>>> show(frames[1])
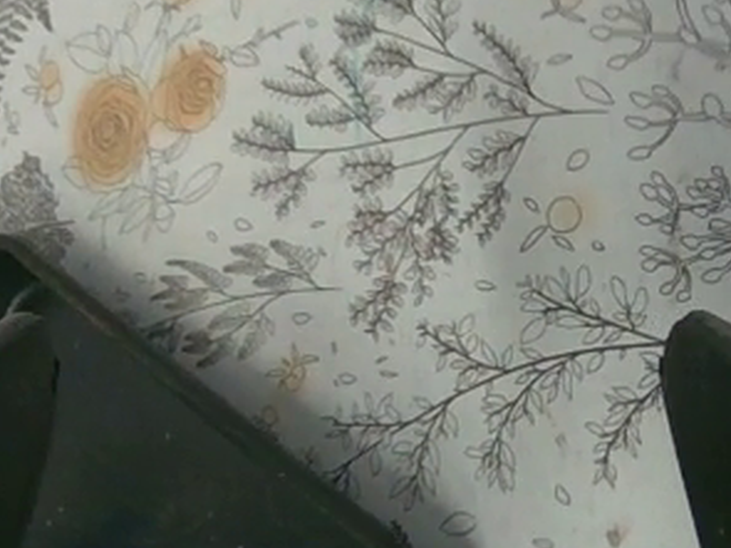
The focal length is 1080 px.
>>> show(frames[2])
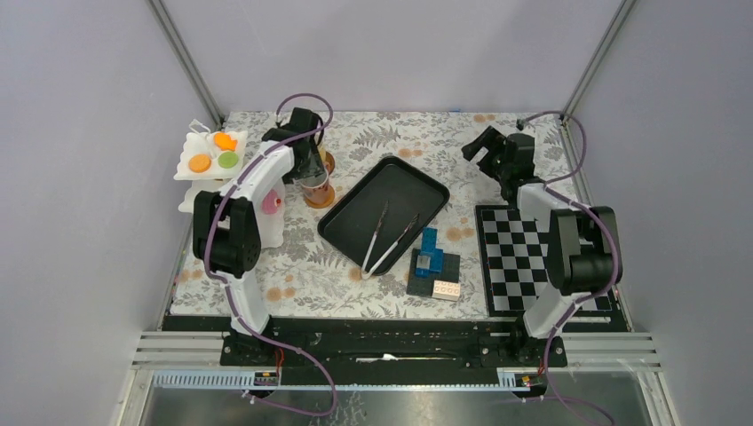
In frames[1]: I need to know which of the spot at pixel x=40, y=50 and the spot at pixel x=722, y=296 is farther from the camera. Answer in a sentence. The spot at pixel x=40, y=50 lies farther out.
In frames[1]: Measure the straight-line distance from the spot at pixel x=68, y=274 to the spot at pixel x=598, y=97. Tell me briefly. roughly 20.2 cm
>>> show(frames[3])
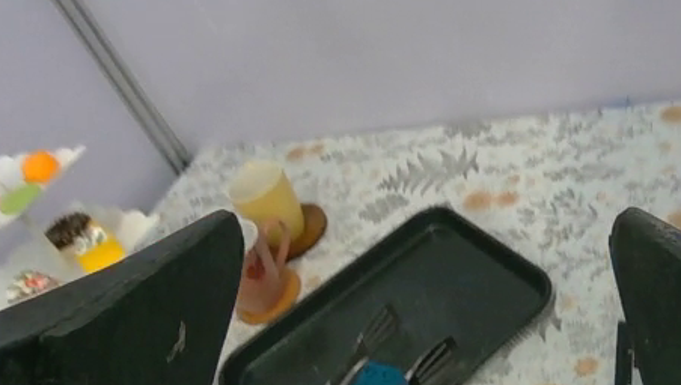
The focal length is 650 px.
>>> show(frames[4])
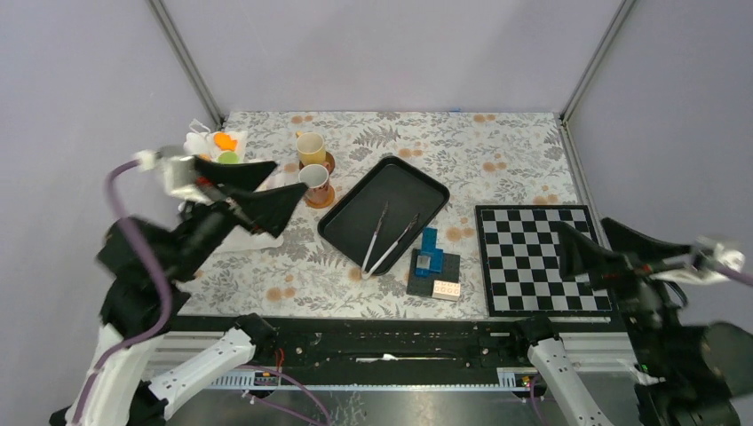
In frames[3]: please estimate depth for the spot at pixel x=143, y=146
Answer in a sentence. I'd say 124.1 cm.
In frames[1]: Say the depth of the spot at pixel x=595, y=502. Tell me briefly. Close to 25.1 cm.
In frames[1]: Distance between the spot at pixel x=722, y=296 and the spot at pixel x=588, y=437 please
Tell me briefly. About 4.6 cm apart.
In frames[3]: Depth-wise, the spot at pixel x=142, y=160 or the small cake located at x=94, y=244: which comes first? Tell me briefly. Looks like the small cake located at x=94, y=244.
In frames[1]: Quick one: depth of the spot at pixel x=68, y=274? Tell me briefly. About 37.3 cm.
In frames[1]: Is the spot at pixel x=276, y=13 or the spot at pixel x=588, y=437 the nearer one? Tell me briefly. The spot at pixel x=588, y=437, it seems.
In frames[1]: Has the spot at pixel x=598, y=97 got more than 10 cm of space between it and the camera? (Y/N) Y
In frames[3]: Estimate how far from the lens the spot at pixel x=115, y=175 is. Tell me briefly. Maybe 118.7 cm.
